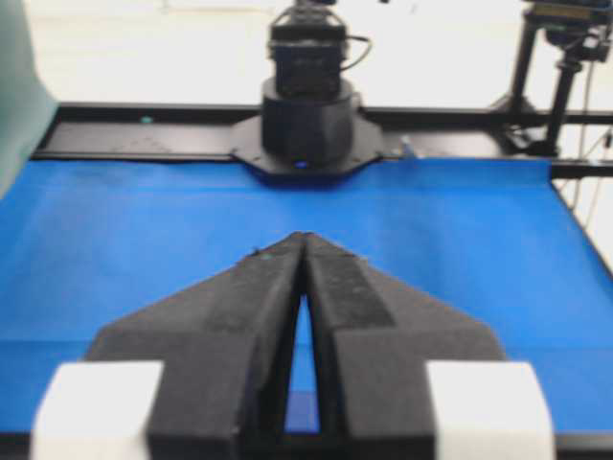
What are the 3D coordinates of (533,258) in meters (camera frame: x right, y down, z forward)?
(0.248, 0.033, 0.635)

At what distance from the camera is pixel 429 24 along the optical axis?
279.5cm

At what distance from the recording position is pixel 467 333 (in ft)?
0.296

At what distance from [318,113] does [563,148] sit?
371 millimetres

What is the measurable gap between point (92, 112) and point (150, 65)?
149.4 cm

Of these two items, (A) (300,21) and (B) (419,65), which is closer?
(A) (300,21)

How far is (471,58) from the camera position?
2.402 metres

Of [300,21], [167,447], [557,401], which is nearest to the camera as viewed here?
[167,447]

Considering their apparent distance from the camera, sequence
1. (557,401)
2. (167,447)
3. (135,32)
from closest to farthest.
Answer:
(167,447)
(557,401)
(135,32)

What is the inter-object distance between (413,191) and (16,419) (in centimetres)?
49.2

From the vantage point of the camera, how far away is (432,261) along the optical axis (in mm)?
629

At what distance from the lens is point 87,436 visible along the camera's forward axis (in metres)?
0.074

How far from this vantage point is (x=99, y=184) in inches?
29.28

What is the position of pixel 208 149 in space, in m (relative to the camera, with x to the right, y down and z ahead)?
(-0.119, -0.103, 0.828)

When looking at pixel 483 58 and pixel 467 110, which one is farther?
pixel 483 58

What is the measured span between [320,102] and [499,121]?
1.091ft

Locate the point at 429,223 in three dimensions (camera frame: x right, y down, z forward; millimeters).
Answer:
(150, -3, 686)

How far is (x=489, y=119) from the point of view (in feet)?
2.990

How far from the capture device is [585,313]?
1.851 feet

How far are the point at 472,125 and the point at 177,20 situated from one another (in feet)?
7.369

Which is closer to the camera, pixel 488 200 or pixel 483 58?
pixel 488 200

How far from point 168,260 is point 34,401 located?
19.9cm

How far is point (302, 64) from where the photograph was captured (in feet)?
2.367
